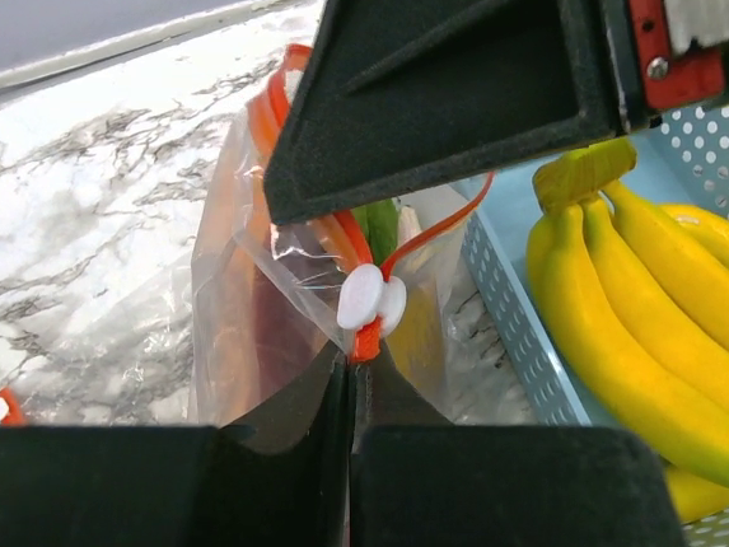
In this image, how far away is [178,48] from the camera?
1.584 feet

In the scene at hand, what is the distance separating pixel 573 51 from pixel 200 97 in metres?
0.442

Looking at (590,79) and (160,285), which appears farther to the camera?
(160,285)

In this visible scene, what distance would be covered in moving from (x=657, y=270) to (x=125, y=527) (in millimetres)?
322

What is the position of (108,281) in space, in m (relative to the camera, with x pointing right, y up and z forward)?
(-0.188, -0.006, 0.371)

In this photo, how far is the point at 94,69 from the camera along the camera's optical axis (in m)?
0.474

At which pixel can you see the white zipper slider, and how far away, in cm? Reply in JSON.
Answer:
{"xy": [373, 299], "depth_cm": 11.5}

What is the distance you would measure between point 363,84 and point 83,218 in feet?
1.221

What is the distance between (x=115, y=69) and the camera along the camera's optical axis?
0.472 meters

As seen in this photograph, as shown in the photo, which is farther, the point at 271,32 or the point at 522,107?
the point at 271,32

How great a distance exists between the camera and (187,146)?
0.426m

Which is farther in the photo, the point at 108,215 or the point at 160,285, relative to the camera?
the point at 108,215

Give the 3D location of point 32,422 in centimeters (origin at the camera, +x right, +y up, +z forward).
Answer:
(-21.5, -9.7, 32.6)

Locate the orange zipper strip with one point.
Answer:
(349,238)

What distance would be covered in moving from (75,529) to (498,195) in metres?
0.392

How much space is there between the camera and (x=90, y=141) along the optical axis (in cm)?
43.3

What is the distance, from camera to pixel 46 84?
0.466 metres

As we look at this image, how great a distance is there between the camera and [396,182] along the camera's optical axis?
0.098 meters

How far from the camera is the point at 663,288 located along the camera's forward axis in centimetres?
28.8
